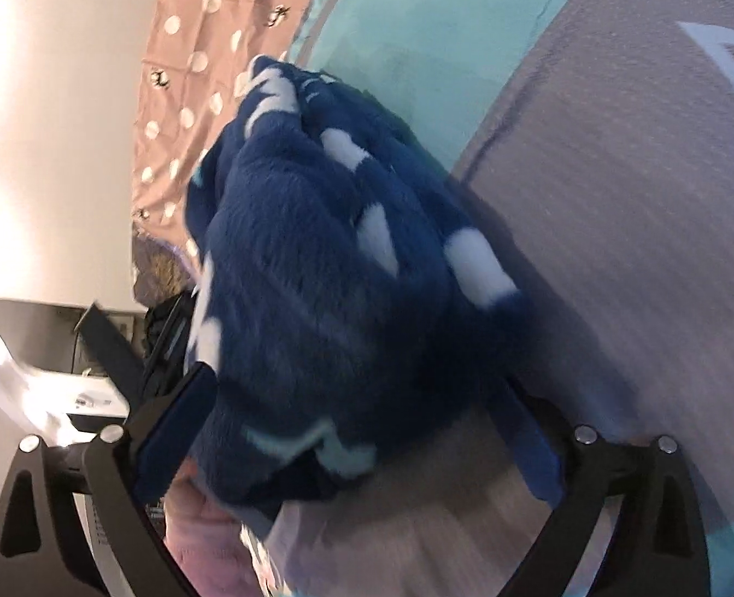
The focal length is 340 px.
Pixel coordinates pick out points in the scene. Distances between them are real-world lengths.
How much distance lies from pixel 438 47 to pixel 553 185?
9.9cm

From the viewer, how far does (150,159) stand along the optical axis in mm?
997

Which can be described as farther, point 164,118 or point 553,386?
point 164,118

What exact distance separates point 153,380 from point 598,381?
23.2 cm

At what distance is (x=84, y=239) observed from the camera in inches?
49.05

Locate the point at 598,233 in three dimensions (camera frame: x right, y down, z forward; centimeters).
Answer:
(6.8, -1.7, 7.9)

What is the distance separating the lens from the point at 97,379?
2.32m

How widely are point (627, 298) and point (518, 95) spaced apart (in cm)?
8.1

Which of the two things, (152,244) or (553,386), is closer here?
(553,386)

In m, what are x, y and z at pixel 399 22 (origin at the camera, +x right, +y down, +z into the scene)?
(0.023, -0.168, 0.155)

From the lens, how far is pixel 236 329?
10.9 centimetres

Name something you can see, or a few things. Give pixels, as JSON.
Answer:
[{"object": "white wall", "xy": [20, 141]}]

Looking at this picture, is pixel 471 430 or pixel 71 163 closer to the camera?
pixel 471 430

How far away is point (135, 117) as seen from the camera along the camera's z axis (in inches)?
36.10

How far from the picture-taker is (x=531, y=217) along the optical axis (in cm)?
9.7

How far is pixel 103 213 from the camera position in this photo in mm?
1179

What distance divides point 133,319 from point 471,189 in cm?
436.6

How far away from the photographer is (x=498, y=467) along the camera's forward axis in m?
0.10
